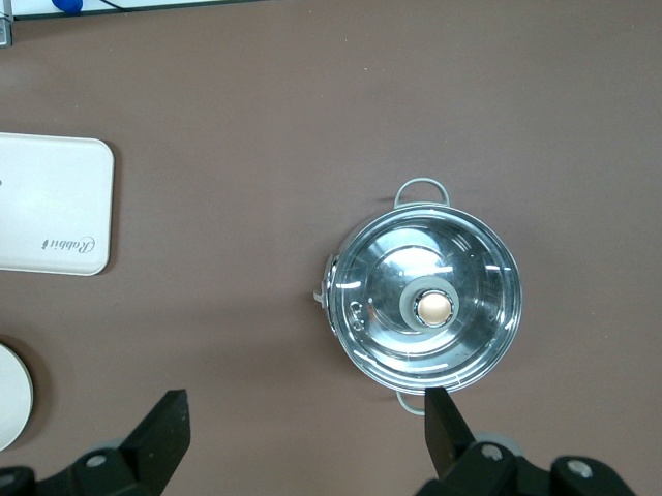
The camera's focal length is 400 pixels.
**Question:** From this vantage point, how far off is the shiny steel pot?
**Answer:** Close to 0.46 metres.

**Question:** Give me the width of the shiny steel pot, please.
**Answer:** It's about 0.25 metres across.

